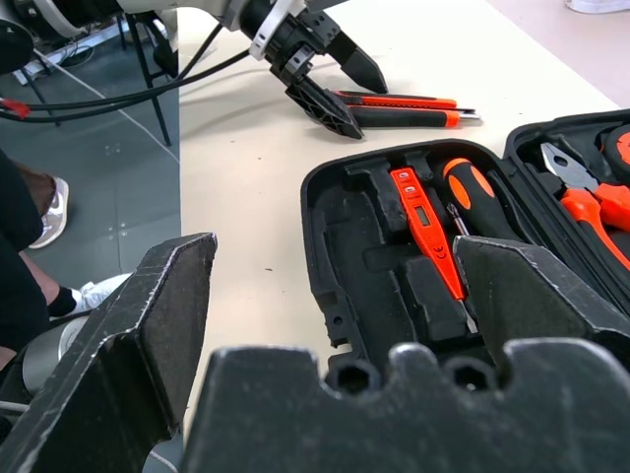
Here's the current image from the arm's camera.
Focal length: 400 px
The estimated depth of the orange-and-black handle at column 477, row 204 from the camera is 10 inches.
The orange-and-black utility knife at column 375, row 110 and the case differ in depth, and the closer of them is the case.
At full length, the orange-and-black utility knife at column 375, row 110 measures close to 4 inches.
